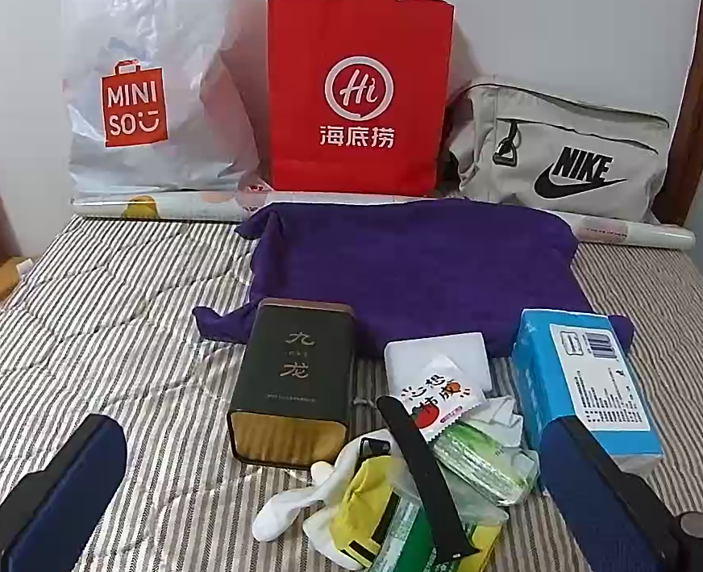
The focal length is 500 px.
[request] Need depth of the blue tissue pack seen at (585, 388) from the camera. I need it in inches.
[reply] approximately 13.5 inches
[request] nearer the camera? the spot at pixel (505, 440) or the spot at pixel (363, 37)
[reply] the spot at pixel (505, 440)
[request] Estimate the distance from the camera to the grey Nike bag seen at (569, 154). I need it in inches.
[reply] approximately 23.9 inches
[request] From the camera, how far is the white Miniso bag seen at (150, 81)? I need it in inches.
[reply] approximately 19.9 inches
[request] between the dark tea box seen at (295, 380) and the white sock seen at (295, 505) which is further from camera
[reply] the dark tea box
[request] Quick one: depth of the purple towel seen at (416, 267)? I need it in inches.
[reply] approximately 21.6 inches
[request] What is the Euclidean distance between the blue tissue pack seen at (585, 388) and the dark tea box seen at (295, 380)? I need it in inches.
[reply] approximately 8.5 inches
